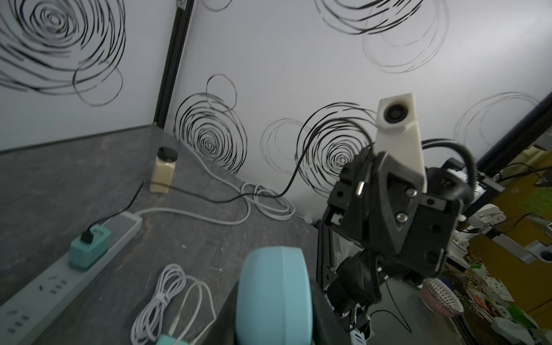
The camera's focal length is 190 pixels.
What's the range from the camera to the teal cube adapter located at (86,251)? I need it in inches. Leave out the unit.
10.1

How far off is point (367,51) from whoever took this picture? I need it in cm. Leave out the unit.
54.2

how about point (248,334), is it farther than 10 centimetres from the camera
Nope.

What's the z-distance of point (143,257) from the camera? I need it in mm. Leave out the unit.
355

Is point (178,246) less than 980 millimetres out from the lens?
Yep.

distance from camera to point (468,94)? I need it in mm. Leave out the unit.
518

